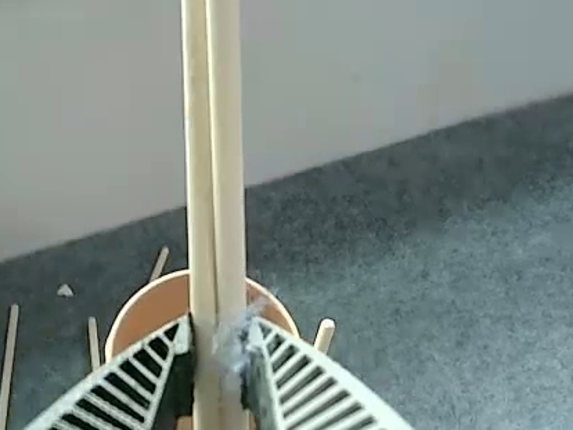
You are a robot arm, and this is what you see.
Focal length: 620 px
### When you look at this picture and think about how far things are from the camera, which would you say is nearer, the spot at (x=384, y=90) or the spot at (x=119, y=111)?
The spot at (x=119, y=111)

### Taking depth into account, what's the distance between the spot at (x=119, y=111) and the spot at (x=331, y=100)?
176 millimetres

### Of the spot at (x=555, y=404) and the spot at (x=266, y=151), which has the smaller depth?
The spot at (x=555, y=404)

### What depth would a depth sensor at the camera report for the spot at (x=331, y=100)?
516 millimetres

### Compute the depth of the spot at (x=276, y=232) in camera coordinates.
516 millimetres

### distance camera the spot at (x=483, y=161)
589 millimetres

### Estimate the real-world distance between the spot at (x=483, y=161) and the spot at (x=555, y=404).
235 millimetres

